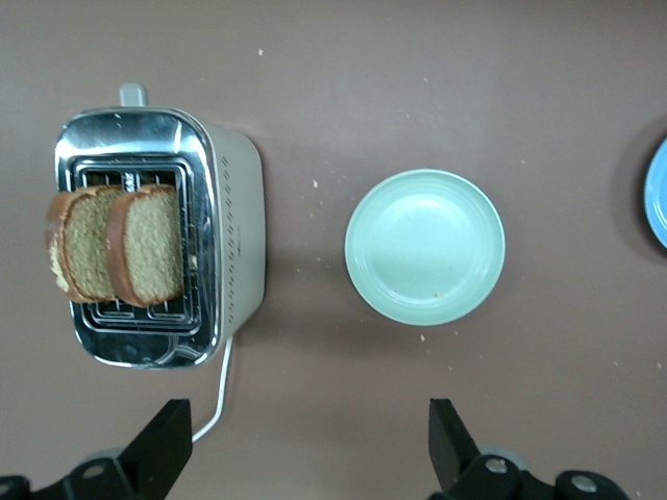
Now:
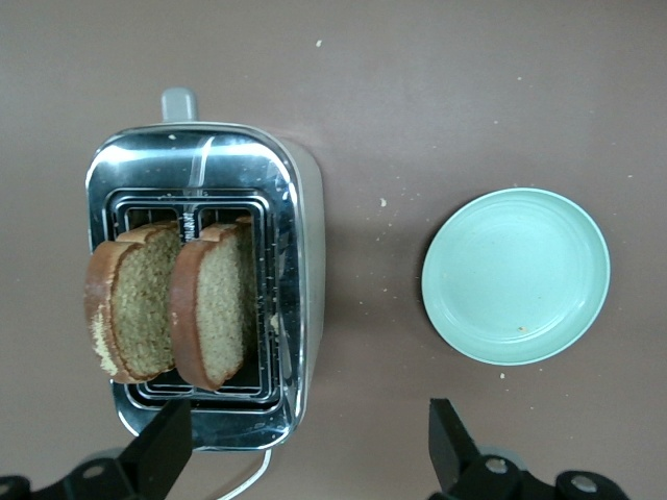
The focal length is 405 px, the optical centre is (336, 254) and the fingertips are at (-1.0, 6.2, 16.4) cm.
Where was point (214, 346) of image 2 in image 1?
[142, 271]
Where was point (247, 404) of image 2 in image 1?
[174, 328]
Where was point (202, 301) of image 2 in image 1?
[131, 234]
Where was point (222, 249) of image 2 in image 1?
[152, 200]
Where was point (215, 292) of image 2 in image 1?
[144, 230]
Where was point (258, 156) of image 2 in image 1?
[180, 130]
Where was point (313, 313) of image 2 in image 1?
[236, 261]
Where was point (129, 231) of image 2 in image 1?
[86, 187]
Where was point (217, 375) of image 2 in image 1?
[144, 295]
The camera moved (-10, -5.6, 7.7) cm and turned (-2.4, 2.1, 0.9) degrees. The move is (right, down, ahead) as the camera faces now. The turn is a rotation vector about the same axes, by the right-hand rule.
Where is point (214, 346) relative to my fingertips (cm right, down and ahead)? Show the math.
Match in image 1: (142, 271)
Lens distortion: small
Corrected for the turn = (142, 271) rotated by (2.4, -2.1, -0.9) degrees = (124, 257)
Parallax in x = 124 − 214 = -90 px
Pixels from centre = 124 − 336 = -212 px
Depth = (focal length × move right − pixels from centre × move ahead) ÷ parallax = (405 × (-10) − (-212) × 7.7) ÷ (-90) = (-4050 − (-1632.4)) ÷ (-90) = -2417.6 ÷ (-90) = 26.9 cm
Right of the camera = (x − centre x) × depth ÷ focal length = (214 − 336) × 26.9 ÷ 405 = -8.1 cm
Down from the camera = (y − centre y) × depth ÷ focal length = (346 − 254) × 26.9 ÷ 405 = 6.1 cm
From the fingertips = (right, down, depth) − fingertips = (-8.1, 6.1, 26.9) − (-1.0, 6.2, 16.4) = (-7.1, -0.1, 10.5) cm
Between the fingers? no
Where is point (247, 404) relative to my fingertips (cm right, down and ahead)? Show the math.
Match in image 1: (174, 328)
Lens distortion: small
Corrected for the turn = (174, 328) rotated by (2.4, -2.1, -0.9) degrees = (159, 314)
Parallax in y = 314 − 404 = -90 px
Pixels from centre = 314 − 254 = 60 px
Depth = (focal length × move down − pixels from centre × move ahead) ÷ parallax = (405 × (-5.6) − 60 × 7.7) ÷ (-90) = (-2268 − 462) ÷ (-90) = -2730 ÷ (-90) = 30.3 cm
Right of the camera = (x − centre x) × depth ÷ focal length = (247 − 336) × 30.3 ÷ 405 = -6.7 cm
Down from the camera = (y − centre y) × depth ÷ focal length = (404 − 254) × 30.3 ÷ 405 = 11.2 cm
From the fingertips = (right, down, depth) − fingertips = (-6.7, 11.2, 30.3) − (-1.0, 6.2, 16.4) = (-5.7, 5.0, 13.9) cm
Between the fingers? no
